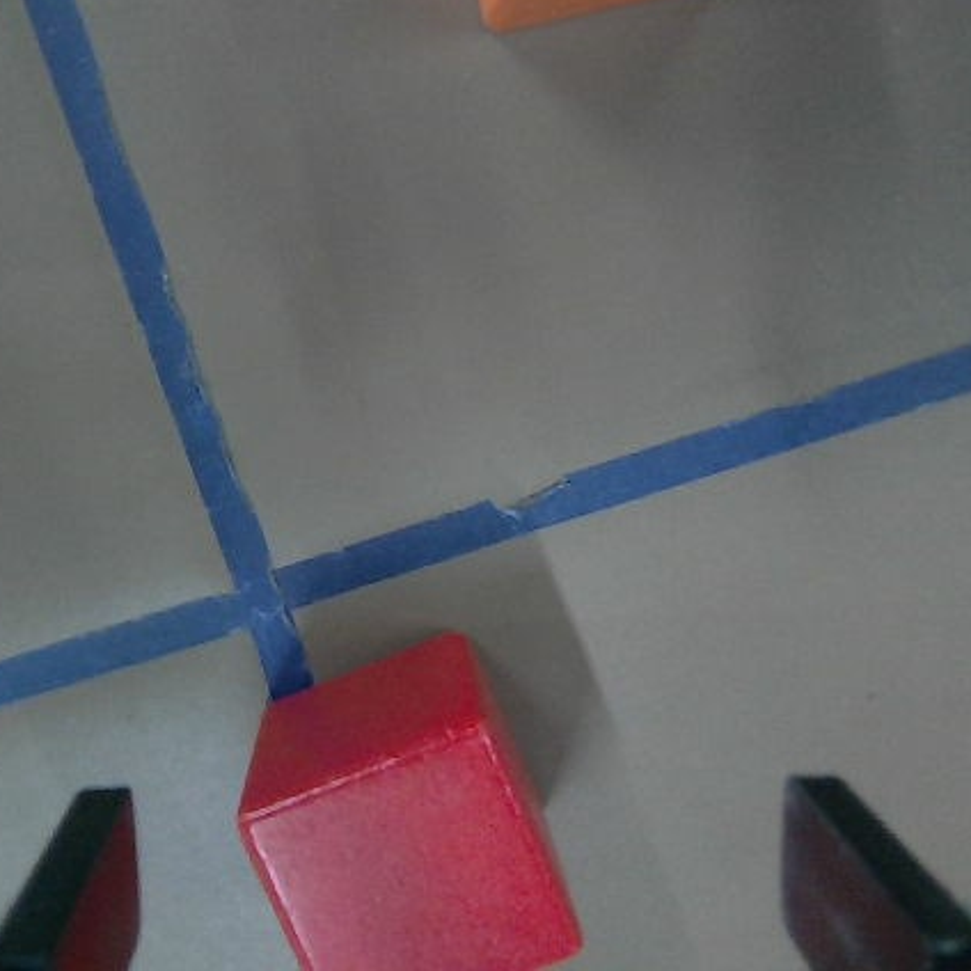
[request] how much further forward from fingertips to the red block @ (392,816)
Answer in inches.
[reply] 1.1 inches
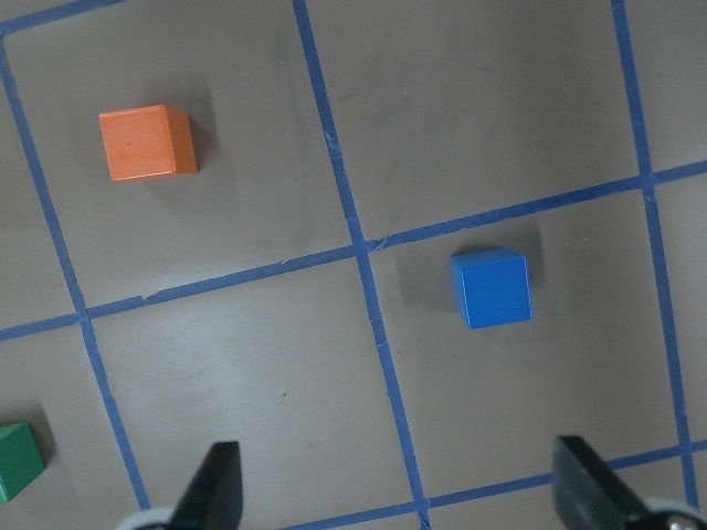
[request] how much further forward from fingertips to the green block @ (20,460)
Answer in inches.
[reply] 10.6 inches
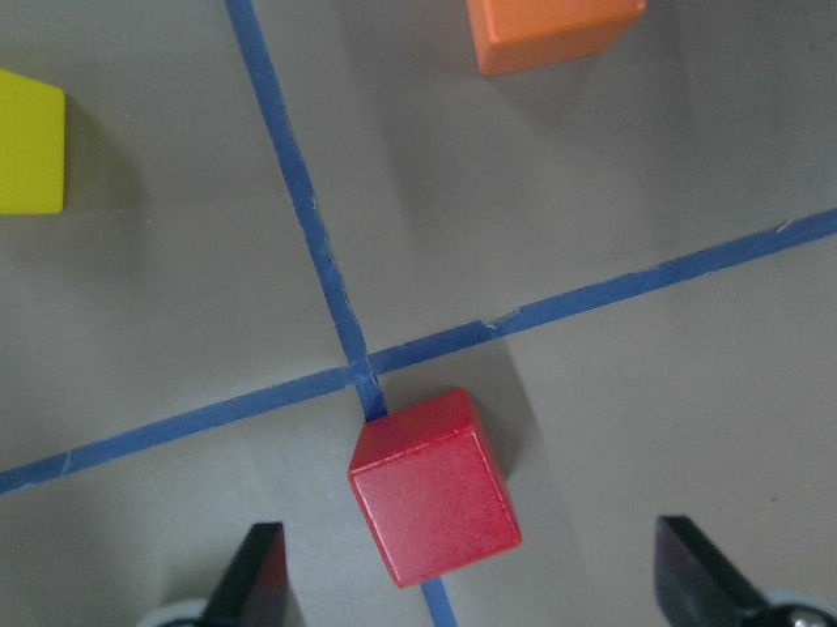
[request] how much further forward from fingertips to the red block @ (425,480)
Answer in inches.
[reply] 2.1 inches
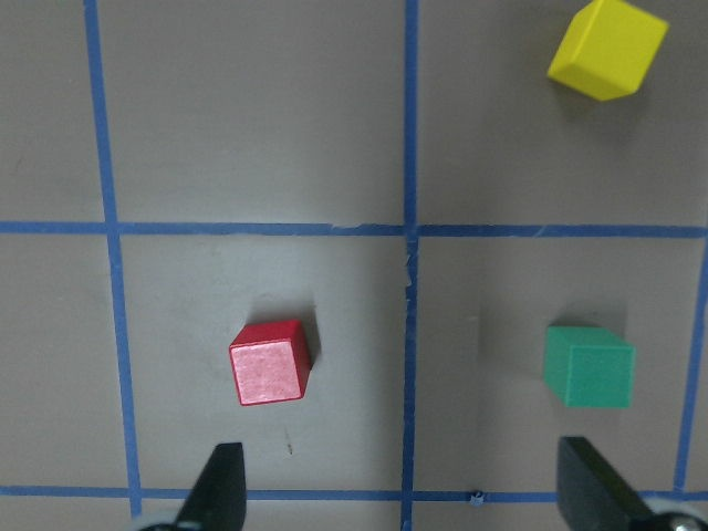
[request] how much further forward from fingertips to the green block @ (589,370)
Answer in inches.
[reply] 8.1 inches
